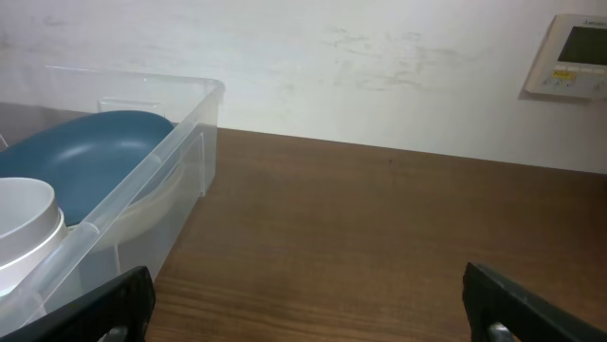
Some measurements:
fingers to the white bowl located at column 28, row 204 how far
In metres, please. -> 0.199m
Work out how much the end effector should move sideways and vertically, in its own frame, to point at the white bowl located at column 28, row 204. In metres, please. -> left 0.173m, down 0.029m
